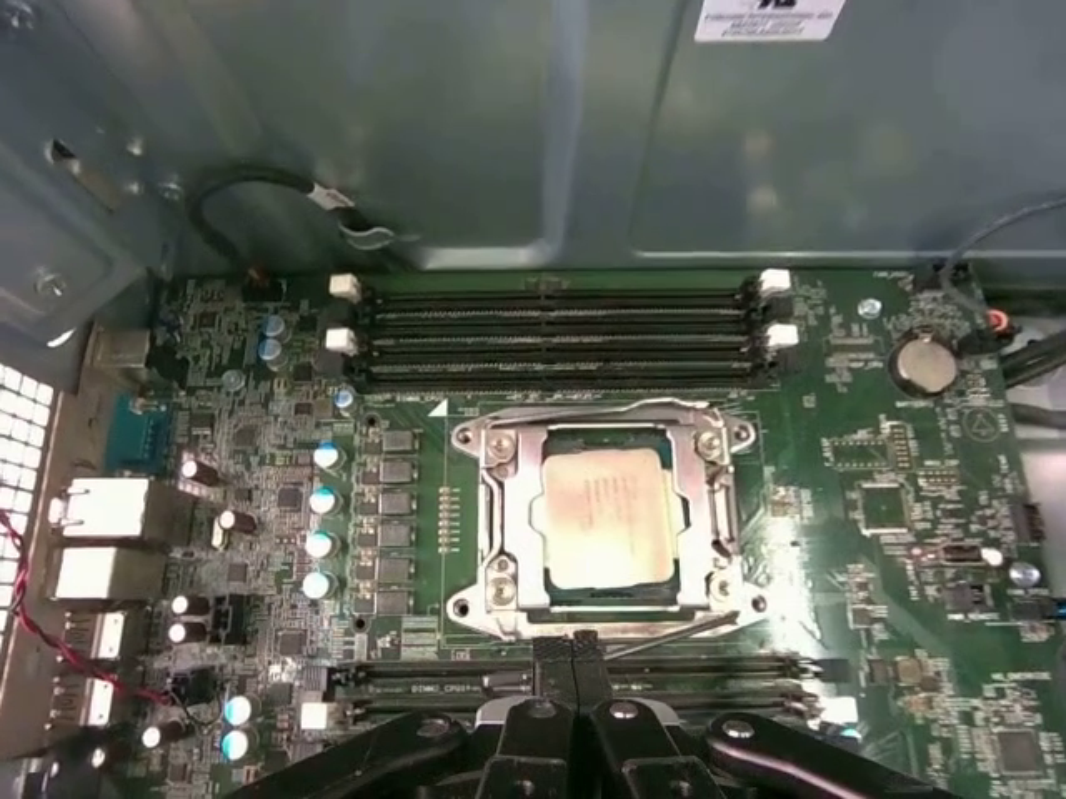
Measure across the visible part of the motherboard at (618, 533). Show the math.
Real size: about 27.9 cm
Edges: (189, 534), (1041, 533)
Size in pixels = sqrt((1041 - 189)^2 + (534 - 533)^2) = 852 px
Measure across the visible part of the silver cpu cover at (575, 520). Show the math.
Real size: about 8.2 cm
Edges: (480, 525), (736, 514)
Size in pixels = sqrt((736 - 480)^2 + (525 - 514)^2) = 256 px
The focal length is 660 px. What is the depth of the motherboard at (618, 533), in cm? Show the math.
Depth = focal length * real size / size in pixels = 660 * 27.9 / 852 = 21.6 cm
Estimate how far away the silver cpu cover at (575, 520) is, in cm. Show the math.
Depth = focal length * real size / size in pixels = 660 * 8.2 / 256 = 21.1 cm
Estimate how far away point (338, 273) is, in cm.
24.5
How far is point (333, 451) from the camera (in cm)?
21.5
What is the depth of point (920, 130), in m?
0.18
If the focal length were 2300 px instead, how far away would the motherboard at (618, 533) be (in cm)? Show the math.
Depth = focal length * real size / size in pixels = 2300 * 27.9 / 852 = 75.3 cm
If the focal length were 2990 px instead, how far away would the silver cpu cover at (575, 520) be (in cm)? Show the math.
Depth = focal length * real size / size in pixels = 2990 * 8.2 / 256 = 95.8 cm
